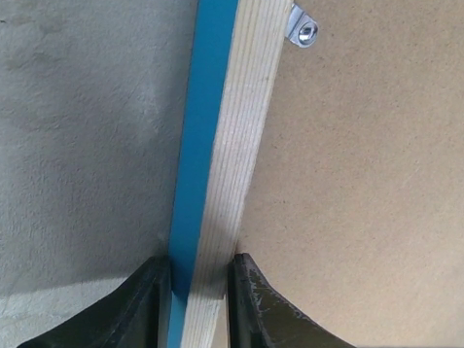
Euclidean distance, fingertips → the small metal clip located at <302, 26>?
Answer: 8.4 cm
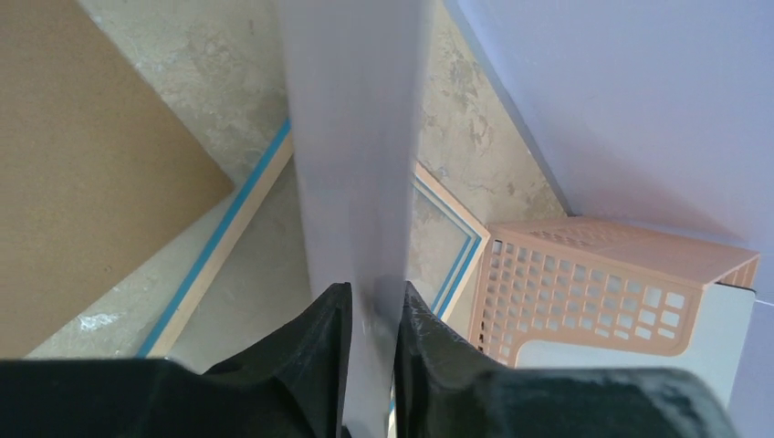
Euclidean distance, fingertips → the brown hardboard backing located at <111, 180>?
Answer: 25.1 cm
